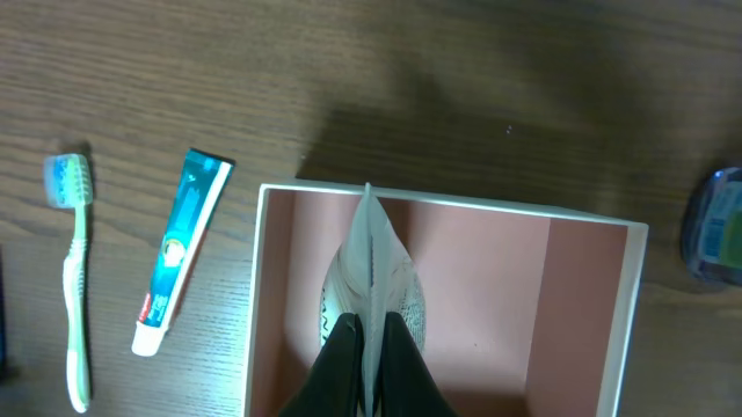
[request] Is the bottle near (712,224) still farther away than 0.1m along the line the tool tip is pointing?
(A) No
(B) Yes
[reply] (B) Yes
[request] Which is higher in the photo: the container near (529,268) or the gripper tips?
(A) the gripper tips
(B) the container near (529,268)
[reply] (B) the container near (529,268)
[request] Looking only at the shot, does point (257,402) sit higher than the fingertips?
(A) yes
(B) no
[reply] (B) no
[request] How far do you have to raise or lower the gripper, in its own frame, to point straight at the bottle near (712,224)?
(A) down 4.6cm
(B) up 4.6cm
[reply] (A) down 4.6cm
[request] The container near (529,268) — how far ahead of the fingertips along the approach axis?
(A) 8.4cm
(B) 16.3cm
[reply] (B) 16.3cm
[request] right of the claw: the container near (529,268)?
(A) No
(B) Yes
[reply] (B) Yes
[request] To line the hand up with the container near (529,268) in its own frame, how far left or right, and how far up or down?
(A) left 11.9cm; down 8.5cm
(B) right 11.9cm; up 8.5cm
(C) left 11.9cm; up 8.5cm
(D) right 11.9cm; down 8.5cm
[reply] (D) right 11.9cm; down 8.5cm
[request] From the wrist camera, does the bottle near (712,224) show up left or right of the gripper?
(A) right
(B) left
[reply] (A) right
